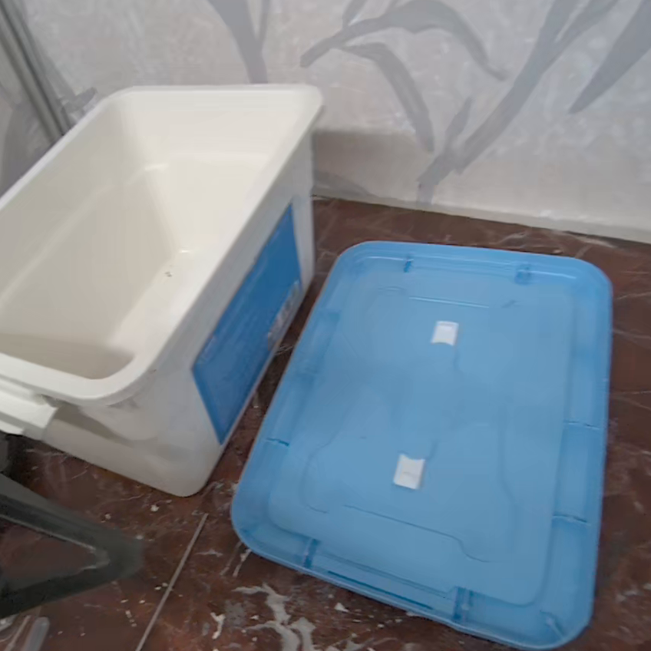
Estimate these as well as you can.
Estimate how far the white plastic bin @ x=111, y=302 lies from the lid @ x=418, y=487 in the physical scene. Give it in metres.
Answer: 0.357
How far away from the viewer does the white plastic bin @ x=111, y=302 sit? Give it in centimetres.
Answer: 55.4
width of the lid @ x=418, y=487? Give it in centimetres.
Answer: 25.6
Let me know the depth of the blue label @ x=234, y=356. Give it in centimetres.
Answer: 42.0
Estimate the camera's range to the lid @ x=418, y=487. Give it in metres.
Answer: 0.394
